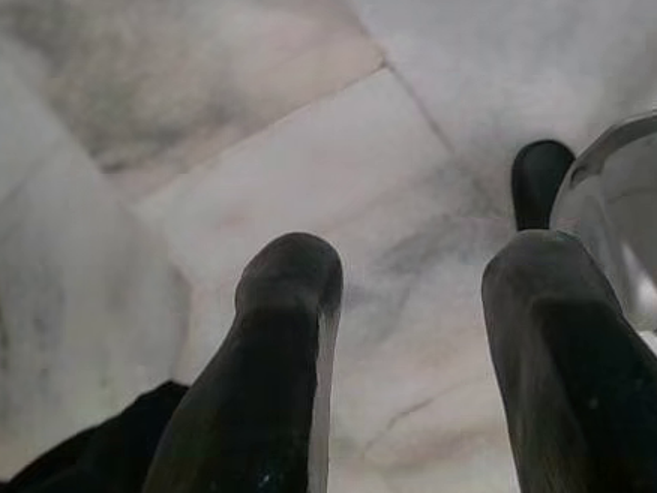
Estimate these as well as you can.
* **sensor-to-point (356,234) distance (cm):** 60.0
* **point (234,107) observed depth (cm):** 58.9
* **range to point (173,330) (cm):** 64.5
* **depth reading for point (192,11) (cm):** 57.7
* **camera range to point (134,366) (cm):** 65.9
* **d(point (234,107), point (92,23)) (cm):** 16.0
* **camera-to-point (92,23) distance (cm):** 59.2
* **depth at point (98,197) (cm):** 62.5
